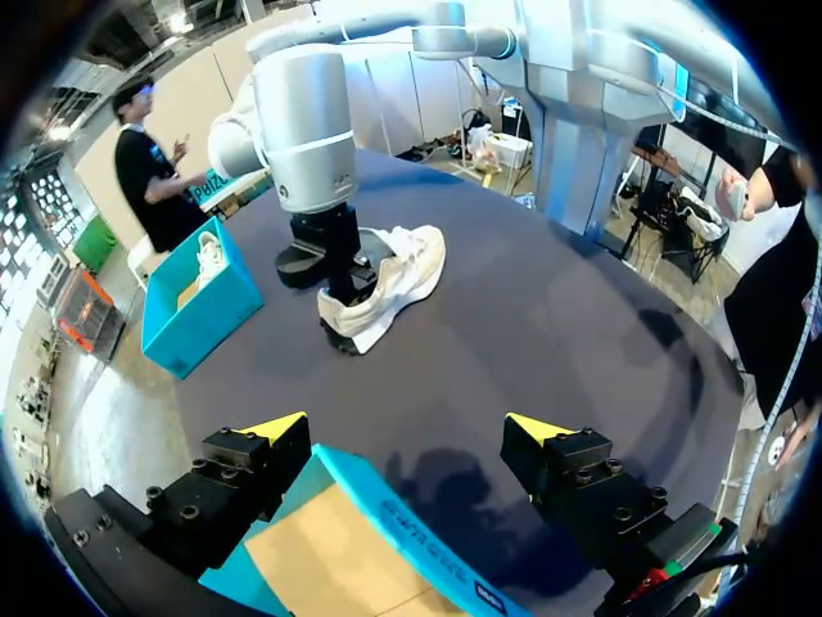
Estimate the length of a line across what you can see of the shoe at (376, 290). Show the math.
Physical size ≈ 27.9 cm
Endpoints: (334, 344), (427, 226)
Size in the image = √((427 - 334)² + (344 - 226)²) = 150 px
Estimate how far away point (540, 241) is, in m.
0.54
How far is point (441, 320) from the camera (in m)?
0.47
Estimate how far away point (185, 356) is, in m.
0.46
